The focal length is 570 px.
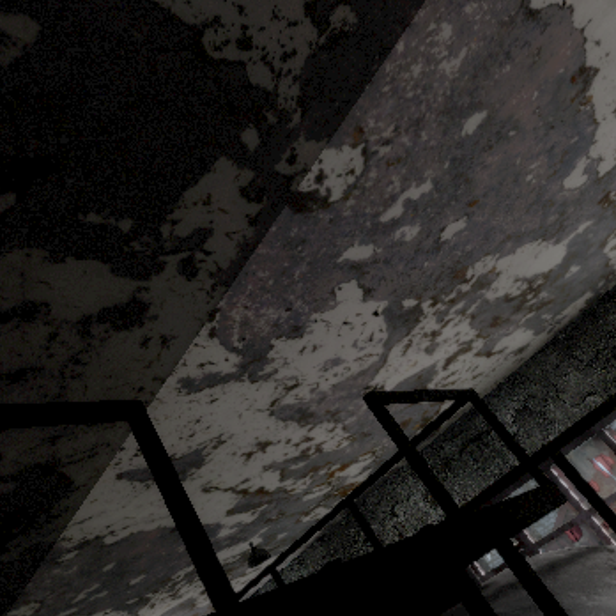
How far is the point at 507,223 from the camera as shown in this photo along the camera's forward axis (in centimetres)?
733

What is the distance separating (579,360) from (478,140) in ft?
25.0

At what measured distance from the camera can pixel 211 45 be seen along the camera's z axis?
3.57 meters

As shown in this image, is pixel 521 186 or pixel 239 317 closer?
pixel 239 317

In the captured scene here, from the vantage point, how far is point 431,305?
25.9 ft

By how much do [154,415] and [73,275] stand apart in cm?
246

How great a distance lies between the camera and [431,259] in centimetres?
695

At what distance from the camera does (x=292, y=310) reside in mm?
6133

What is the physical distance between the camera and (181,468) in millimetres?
7480

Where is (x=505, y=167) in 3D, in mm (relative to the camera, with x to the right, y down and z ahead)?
(1999, -1398, 6362)

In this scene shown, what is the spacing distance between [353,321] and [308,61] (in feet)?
11.6

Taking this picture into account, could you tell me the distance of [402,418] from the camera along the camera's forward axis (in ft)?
36.2

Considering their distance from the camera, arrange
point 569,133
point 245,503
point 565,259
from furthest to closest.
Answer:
1. point 245,503
2. point 565,259
3. point 569,133

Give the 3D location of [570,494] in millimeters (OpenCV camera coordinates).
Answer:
(5256, 3839, 11612)

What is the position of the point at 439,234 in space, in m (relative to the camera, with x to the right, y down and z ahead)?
(1.42, -0.76, 6.64)

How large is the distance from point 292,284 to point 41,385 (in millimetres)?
2577

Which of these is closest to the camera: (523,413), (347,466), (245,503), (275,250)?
(275,250)

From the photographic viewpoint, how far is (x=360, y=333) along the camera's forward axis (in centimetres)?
738

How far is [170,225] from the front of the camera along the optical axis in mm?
4349

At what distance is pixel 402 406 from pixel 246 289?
19.3 feet

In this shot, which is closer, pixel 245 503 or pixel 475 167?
pixel 475 167

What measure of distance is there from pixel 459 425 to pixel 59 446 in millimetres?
9818

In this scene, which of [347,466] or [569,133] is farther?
[347,466]
